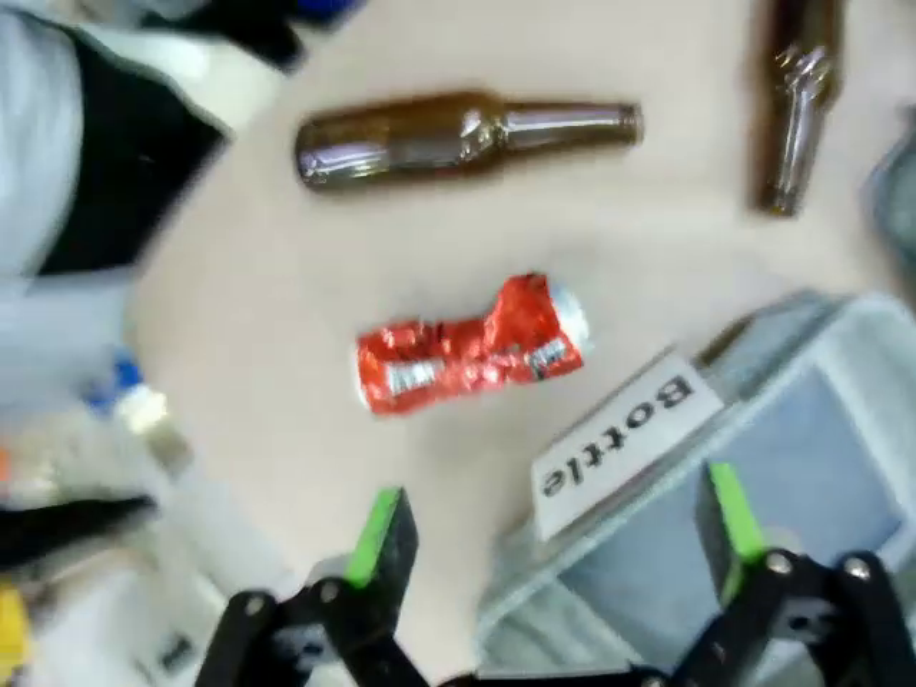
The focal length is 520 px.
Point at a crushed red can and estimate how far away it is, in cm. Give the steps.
Location: (415, 364)
Endpoints: (358, 368), (584, 315)
Size in the image = √((584 - 358)² + (368 - 315)²) = 232 px
Actual size ≈ 12.2 cm
Distance = focal length × actual size / size in the image = 520 × 12.2 / 232 = 27.3 cm
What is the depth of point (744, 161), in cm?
26.4
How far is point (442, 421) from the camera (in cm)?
32.4
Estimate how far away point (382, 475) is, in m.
0.338
